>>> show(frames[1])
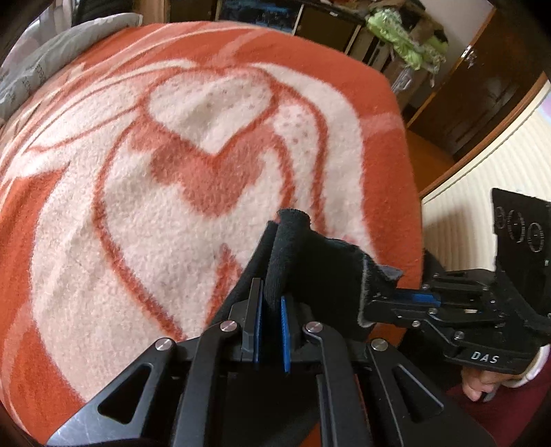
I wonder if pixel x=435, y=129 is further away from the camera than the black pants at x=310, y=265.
Yes.
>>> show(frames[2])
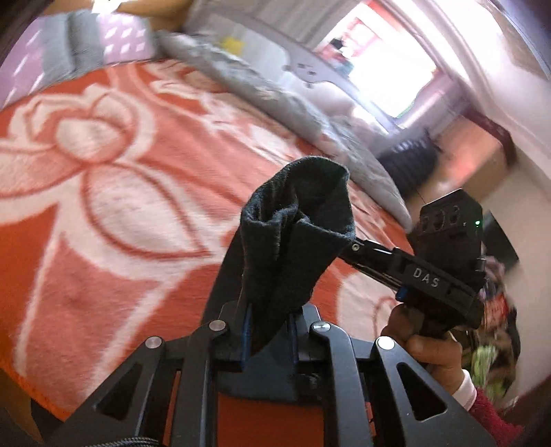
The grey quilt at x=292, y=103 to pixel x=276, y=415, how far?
110.5 cm.
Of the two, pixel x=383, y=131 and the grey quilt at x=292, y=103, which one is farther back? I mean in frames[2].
Pixel x=383, y=131.
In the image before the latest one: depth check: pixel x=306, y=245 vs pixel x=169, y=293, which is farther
Pixel x=169, y=293.
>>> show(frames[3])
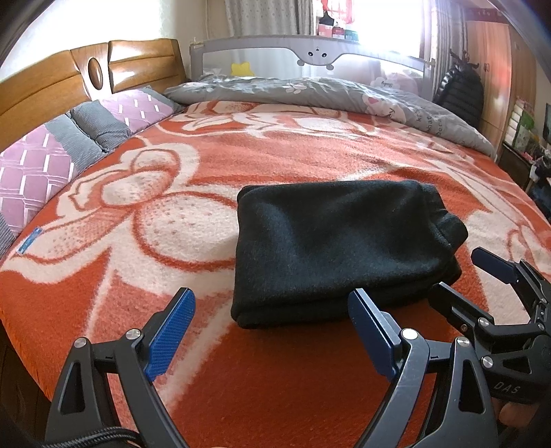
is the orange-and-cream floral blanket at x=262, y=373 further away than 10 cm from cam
Yes.
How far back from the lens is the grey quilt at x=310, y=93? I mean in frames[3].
76.6 cm.
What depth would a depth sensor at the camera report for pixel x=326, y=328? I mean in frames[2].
8.0 cm.
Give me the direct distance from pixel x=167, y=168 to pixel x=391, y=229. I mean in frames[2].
104.9 cm.
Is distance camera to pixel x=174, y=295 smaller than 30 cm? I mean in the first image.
Yes.
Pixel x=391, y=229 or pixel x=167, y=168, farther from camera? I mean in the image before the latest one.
Pixel x=391, y=229.
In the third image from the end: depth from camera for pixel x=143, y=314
14.4 cm.
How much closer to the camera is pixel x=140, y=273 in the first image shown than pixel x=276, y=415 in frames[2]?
5.8 cm.
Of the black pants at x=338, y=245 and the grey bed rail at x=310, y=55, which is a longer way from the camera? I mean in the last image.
The grey bed rail.
